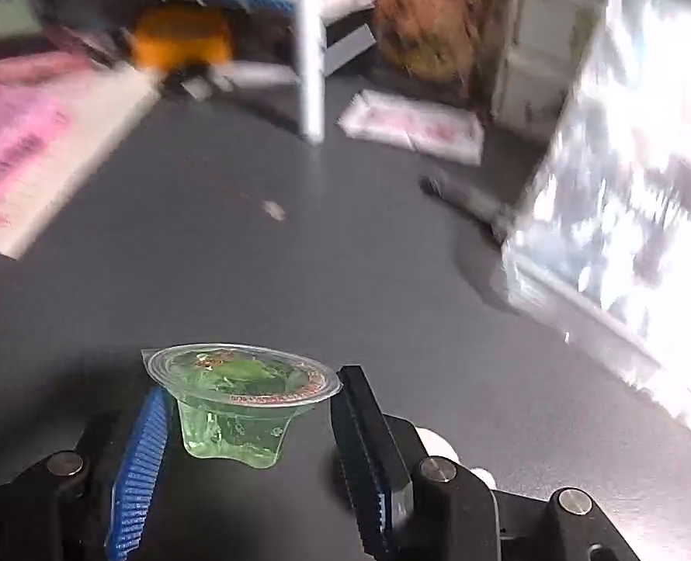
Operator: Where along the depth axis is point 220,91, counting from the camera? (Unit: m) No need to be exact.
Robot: From the lens, point 220,91 is about 0.31 m away.
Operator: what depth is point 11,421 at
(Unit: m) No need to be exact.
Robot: Seen from the camera, point 11,421 lies at a depth of 0.16 m.
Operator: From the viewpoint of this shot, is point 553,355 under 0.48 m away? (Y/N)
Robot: Y
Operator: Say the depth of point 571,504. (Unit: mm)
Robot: The distance from the camera to point 571,504 is 75 mm.
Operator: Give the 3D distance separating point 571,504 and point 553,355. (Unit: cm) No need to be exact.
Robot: The 3D distance between point 571,504 and point 553,355 comes to 13 cm.
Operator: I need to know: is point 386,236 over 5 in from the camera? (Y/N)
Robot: Y
